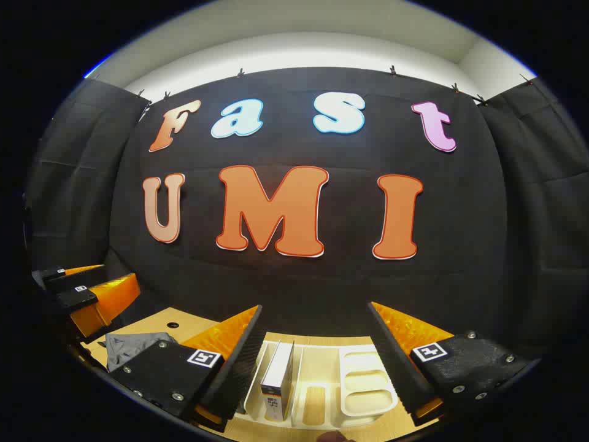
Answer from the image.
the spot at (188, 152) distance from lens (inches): 25.5
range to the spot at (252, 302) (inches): 25.0
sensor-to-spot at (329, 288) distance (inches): 23.0
